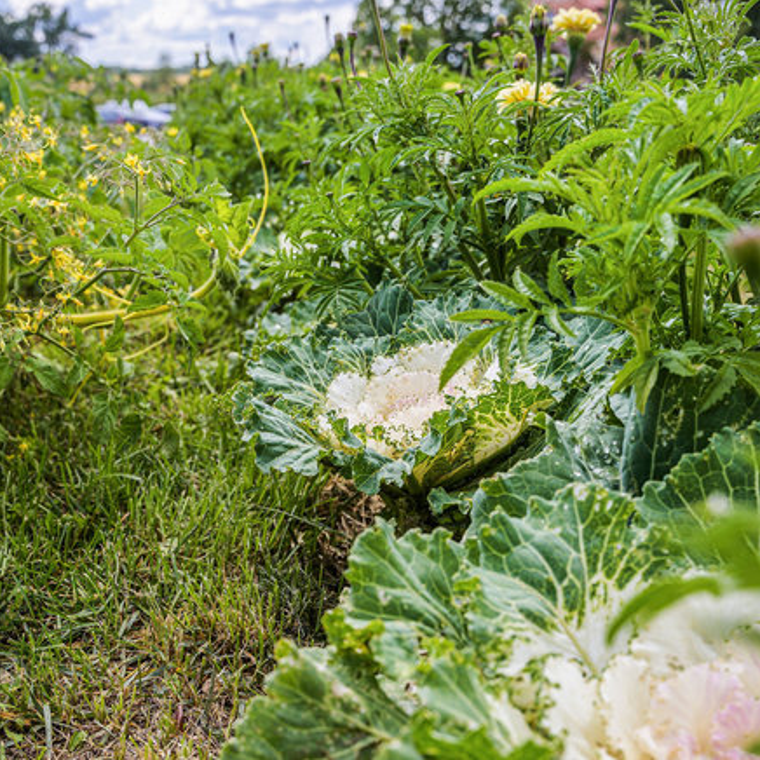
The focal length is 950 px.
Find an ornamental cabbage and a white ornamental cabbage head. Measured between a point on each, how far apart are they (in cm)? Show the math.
Ornamental cabbage: pixel (401, 394), depth ~ 89.1 cm
White ornamental cabbage head: pixel (407, 394), depth ~ 89.2 cm
Offset in the image plane ~ 0.5 cm
Depth offset = 89.2 - 89.1 = 0.1 cm
Total distance = sqrt(offset in the image plane**2 + depth offset**2) = sqrt(0.5**2 + 0.1**2) = 0.5 cm
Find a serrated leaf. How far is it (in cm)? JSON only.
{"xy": [731, 475], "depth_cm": 57.4}
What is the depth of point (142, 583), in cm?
87.2
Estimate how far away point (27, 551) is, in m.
0.89
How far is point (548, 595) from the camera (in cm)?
54.0
